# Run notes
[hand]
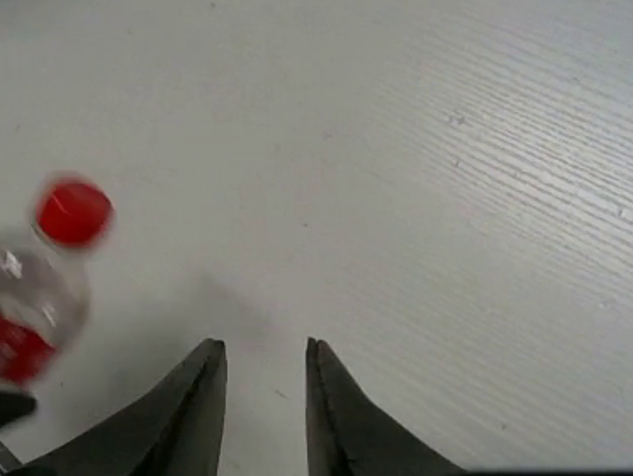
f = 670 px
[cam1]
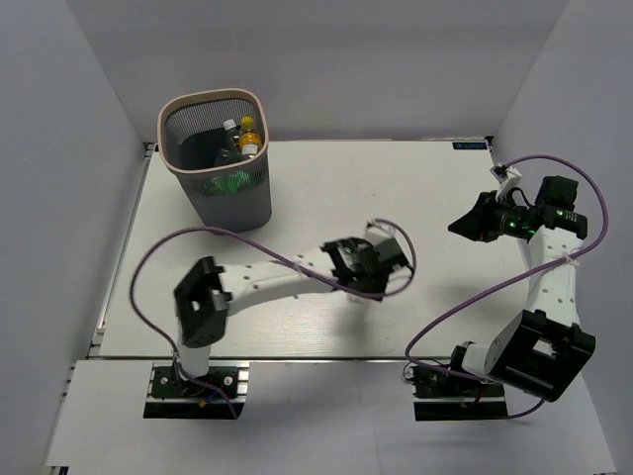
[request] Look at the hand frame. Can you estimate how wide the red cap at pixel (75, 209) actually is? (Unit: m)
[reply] ~0.022m
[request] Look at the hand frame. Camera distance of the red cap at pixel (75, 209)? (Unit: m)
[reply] ~0.205m
